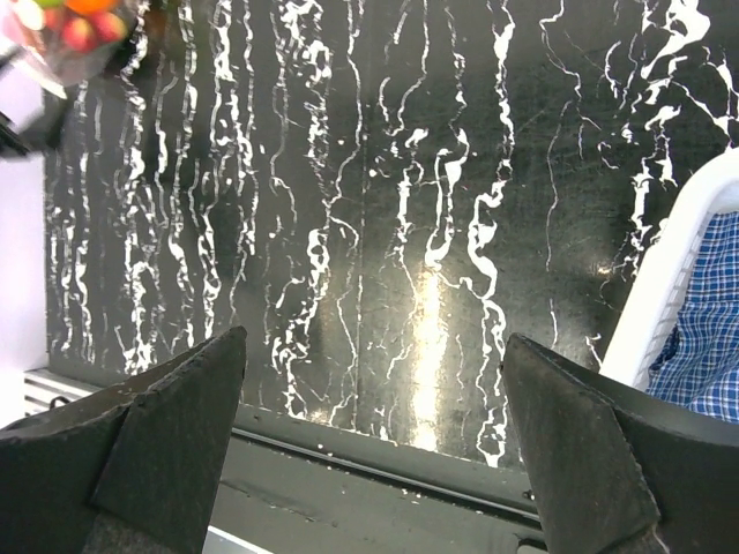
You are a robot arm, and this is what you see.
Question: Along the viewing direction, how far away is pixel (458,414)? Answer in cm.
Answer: 40.2 centimetres.

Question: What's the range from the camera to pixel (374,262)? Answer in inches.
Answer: 17.1 inches.

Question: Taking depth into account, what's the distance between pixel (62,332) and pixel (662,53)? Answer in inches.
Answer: 32.7 inches.

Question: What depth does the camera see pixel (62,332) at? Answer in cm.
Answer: 70.5 centimetres.

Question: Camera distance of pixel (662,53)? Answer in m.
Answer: 0.317 metres.

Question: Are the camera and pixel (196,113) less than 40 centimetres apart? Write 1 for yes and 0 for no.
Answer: 0

